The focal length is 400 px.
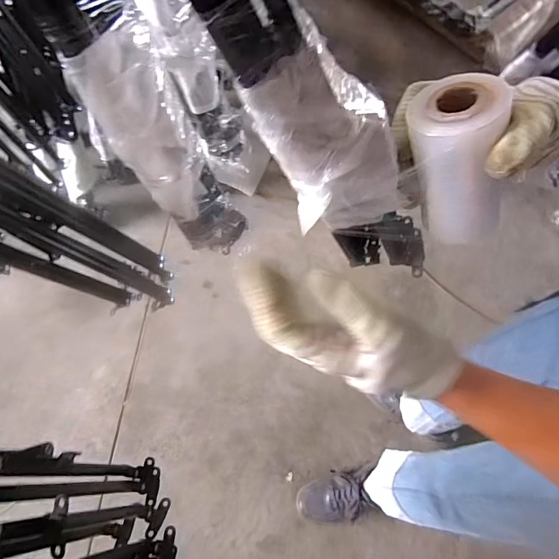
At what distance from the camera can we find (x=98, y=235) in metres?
0.436

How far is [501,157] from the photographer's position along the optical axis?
0.751 ft

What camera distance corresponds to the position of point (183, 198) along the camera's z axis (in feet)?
1.342

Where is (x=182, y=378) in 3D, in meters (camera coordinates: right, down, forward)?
(-0.247, 0.251, 1.024)

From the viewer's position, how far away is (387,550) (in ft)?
3.057

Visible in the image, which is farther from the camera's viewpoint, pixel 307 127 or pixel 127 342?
pixel 127 342

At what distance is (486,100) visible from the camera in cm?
22.9

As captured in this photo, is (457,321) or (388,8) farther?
(388,8)

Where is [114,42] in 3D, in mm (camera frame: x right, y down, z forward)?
(-112, -162, 276)

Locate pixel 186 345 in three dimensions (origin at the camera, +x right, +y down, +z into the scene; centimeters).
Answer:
(-24.5, 17.4, 107.0)

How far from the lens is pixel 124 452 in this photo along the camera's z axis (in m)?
0.956

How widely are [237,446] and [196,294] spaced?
41.2 cm

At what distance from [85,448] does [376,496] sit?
2.209ft

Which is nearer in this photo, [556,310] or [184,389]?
[556,310]

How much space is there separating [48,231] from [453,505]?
0.656 m

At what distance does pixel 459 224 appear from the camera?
0.299 m

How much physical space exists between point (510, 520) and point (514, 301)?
32.93 inches

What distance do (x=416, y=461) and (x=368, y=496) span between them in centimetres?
20.7

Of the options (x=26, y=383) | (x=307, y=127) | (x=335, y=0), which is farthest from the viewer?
(x=335, y=0)

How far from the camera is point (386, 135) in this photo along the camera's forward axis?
24.3 cm

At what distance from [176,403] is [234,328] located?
9.96 inches

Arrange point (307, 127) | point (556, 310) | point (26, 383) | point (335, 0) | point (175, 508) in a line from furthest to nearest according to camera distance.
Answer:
point (335, 0) → point (26, 383) → point (175, 508) → point (556, 310) → point (307, 127)

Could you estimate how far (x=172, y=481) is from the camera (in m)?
0.940
